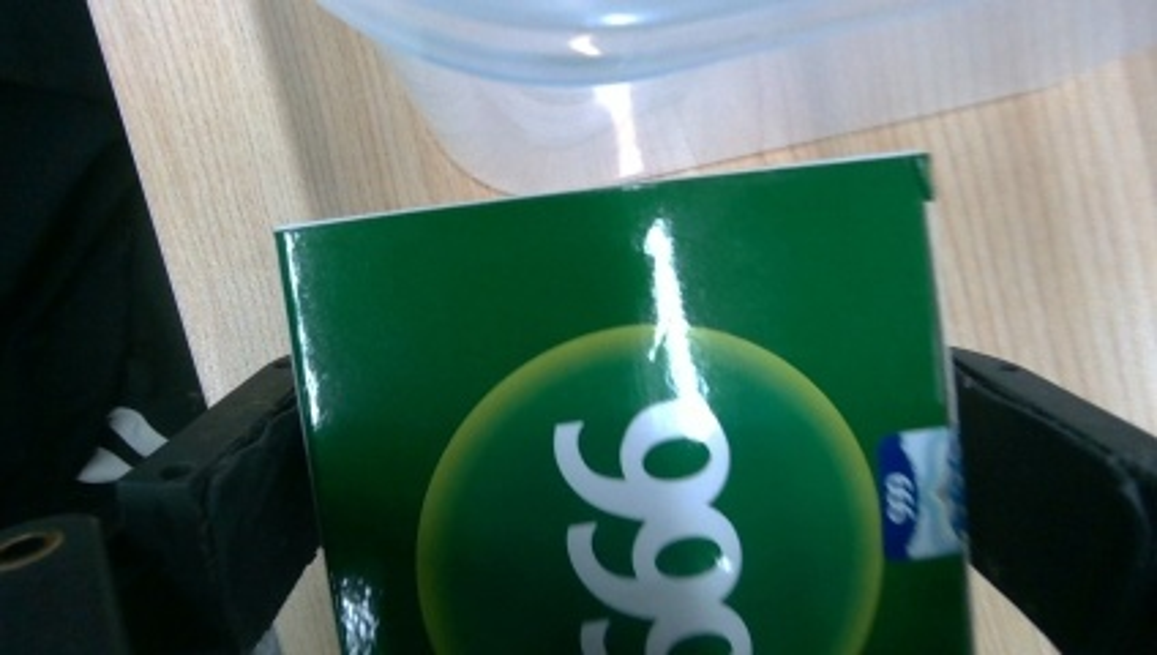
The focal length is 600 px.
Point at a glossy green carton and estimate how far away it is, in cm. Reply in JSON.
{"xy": [620, 421], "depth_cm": 6.8}
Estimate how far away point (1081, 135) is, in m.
0.154
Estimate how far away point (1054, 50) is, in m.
0.149
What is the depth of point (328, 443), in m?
0.064
